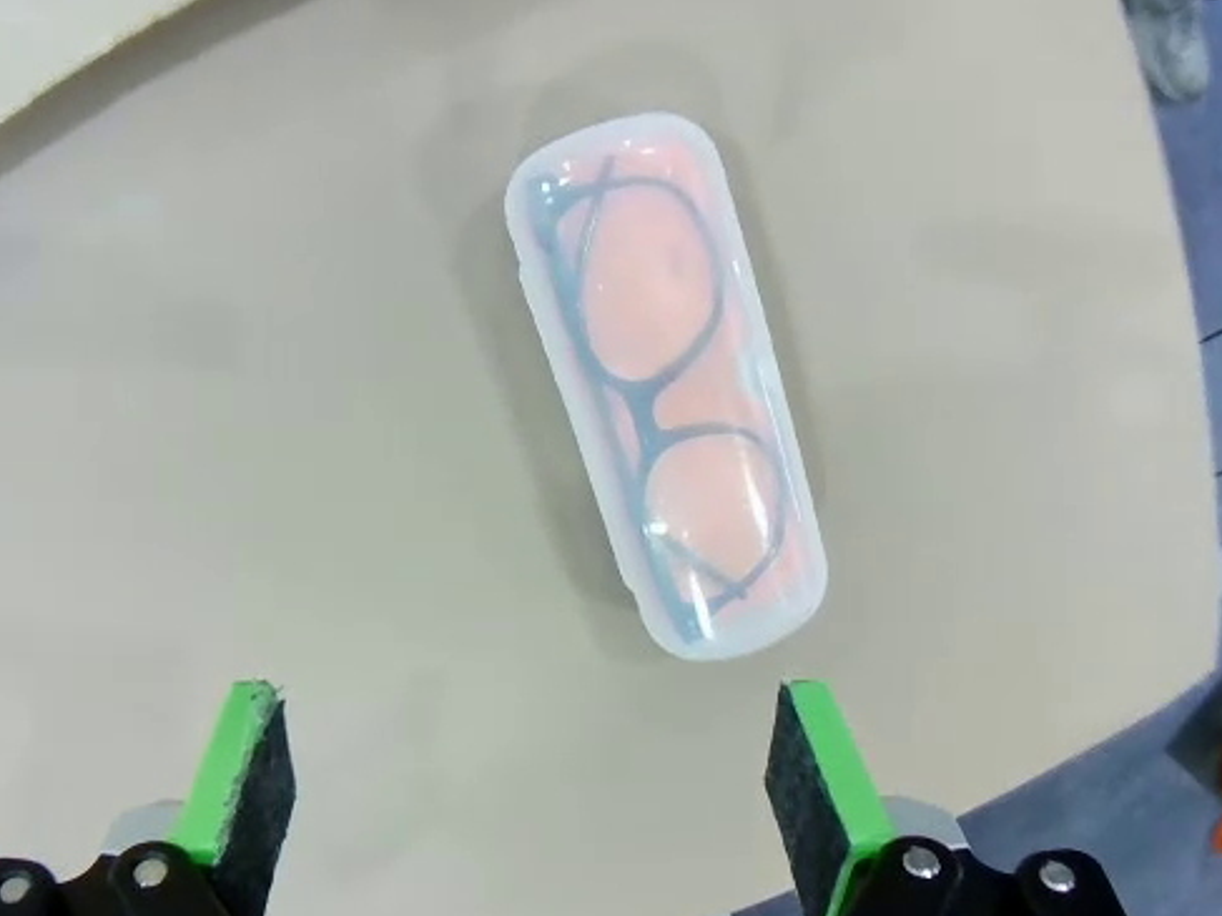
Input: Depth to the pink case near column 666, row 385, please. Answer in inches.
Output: 11 inches
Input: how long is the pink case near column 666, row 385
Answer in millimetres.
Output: 170 millimetres
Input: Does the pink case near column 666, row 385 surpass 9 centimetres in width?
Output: no
